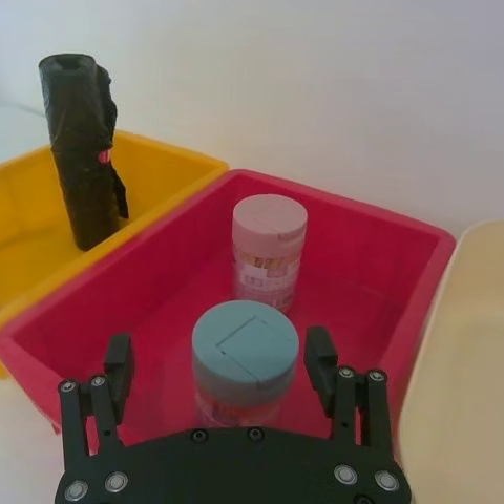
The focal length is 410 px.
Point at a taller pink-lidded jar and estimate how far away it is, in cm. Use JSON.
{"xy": [269, 247], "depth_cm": 26.3}
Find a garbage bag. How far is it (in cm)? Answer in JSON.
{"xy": [82, 158], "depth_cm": 31.9}
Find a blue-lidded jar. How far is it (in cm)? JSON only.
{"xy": [245, 341], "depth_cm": 18.8}
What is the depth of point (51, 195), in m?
0.41
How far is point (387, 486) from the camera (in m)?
0.10
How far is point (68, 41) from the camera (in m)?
0.54
